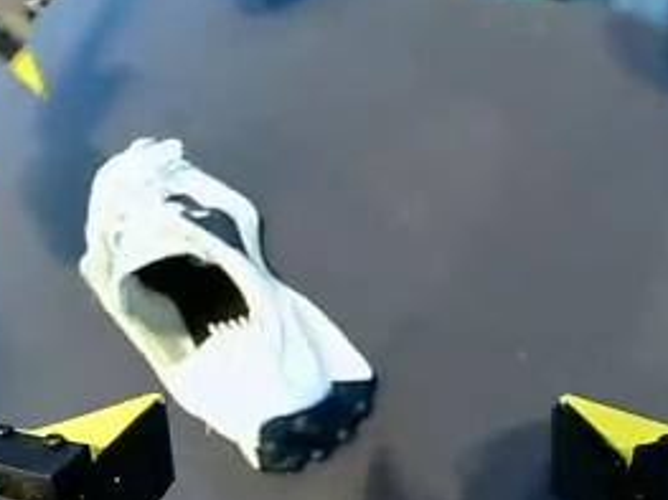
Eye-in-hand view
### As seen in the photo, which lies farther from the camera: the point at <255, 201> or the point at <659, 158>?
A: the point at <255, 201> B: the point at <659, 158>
A

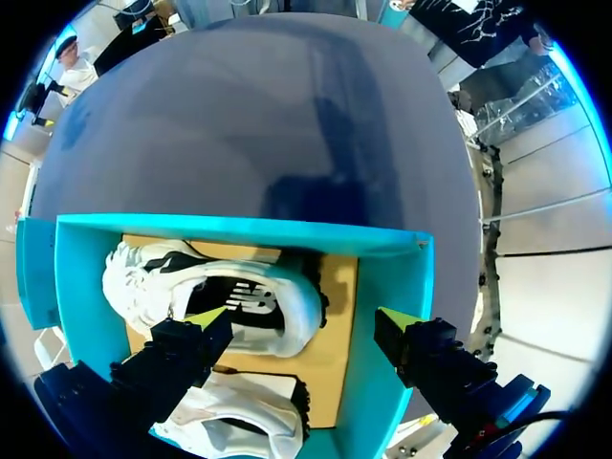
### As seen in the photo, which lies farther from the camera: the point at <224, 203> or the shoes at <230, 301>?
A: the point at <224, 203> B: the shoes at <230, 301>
A

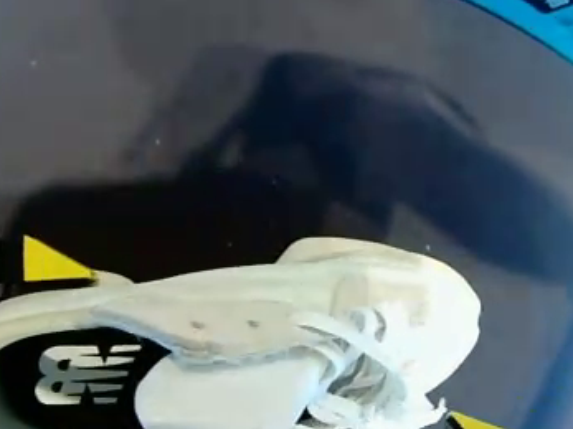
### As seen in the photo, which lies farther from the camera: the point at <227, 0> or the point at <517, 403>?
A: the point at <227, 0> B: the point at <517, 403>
B

